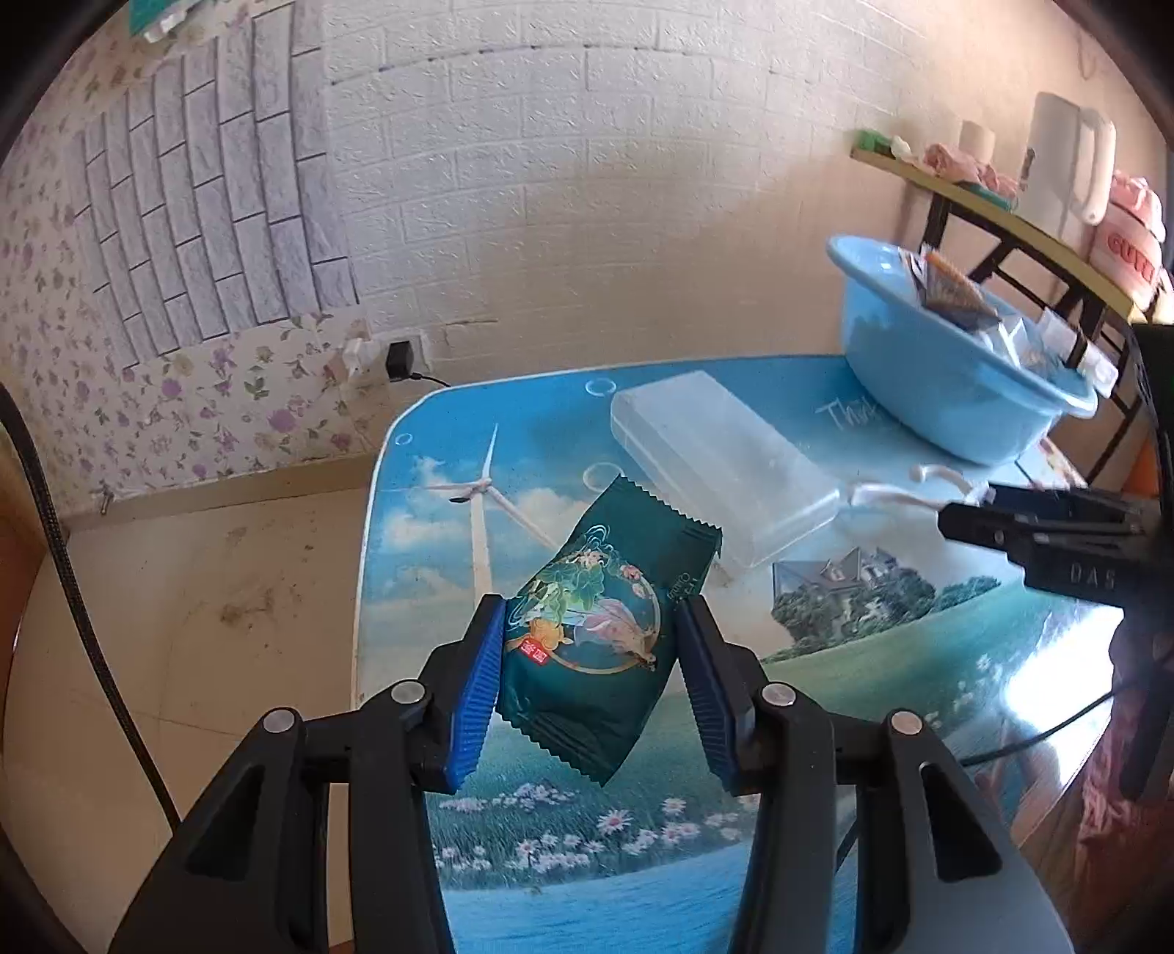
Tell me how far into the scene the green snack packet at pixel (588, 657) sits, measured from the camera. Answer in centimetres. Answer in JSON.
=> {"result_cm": 10.4}
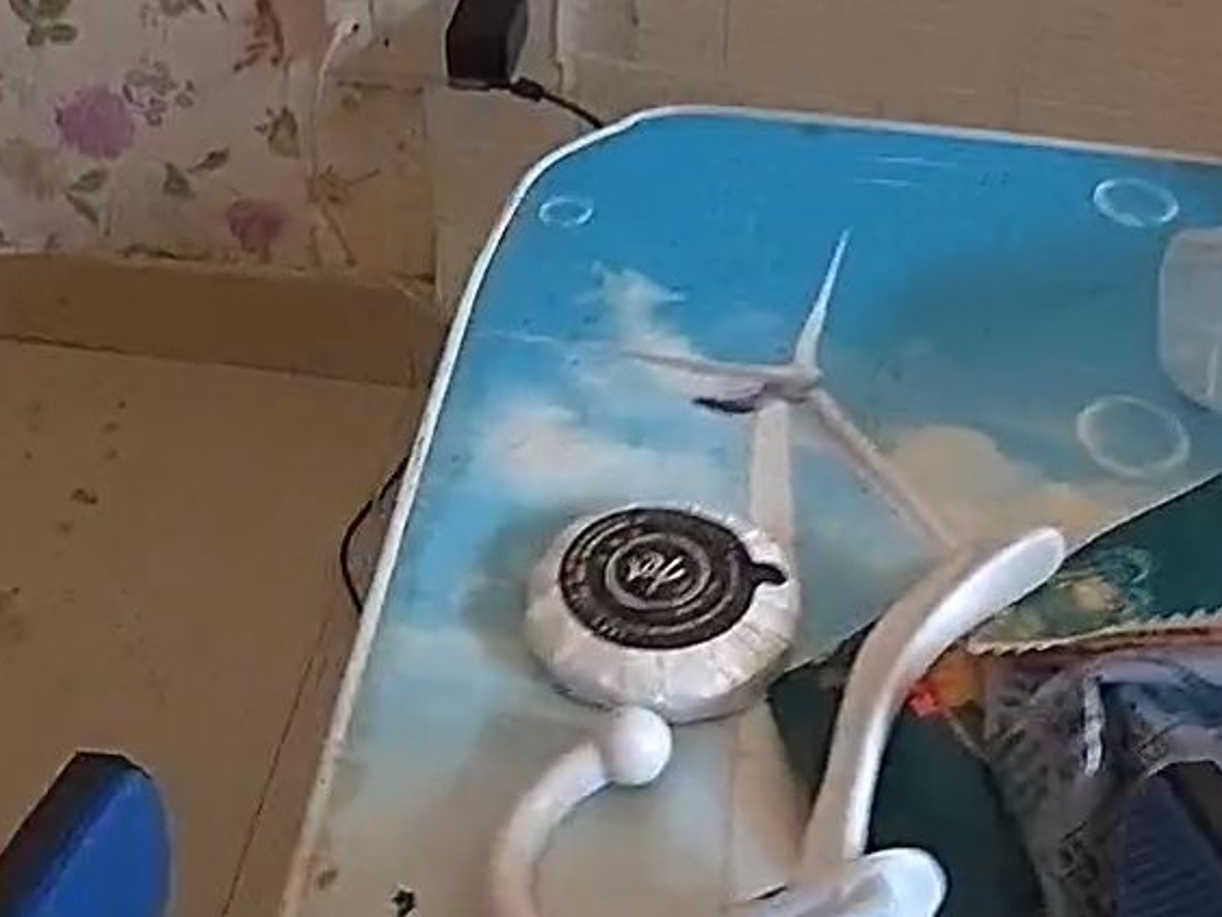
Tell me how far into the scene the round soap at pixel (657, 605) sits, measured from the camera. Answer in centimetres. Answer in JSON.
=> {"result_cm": 18.3}
